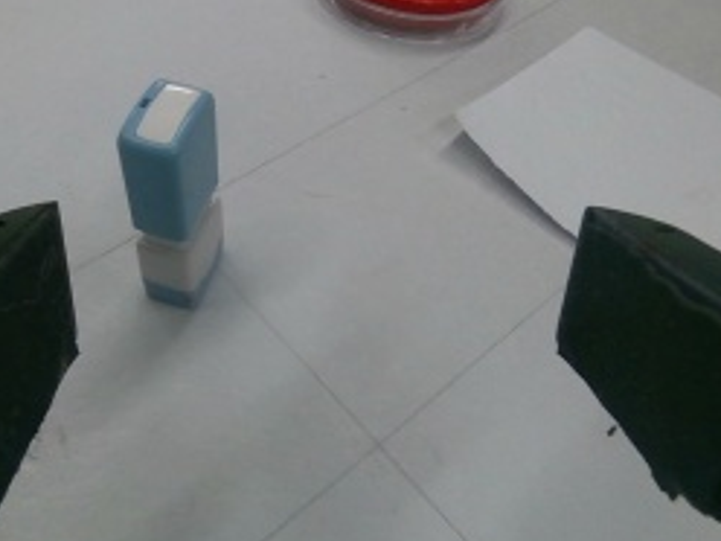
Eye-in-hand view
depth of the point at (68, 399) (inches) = 6
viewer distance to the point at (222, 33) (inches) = 9
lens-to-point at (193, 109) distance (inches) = 5
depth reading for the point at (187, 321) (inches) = 7
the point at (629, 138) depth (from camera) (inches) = 9
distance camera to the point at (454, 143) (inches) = 9
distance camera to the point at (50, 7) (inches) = 9
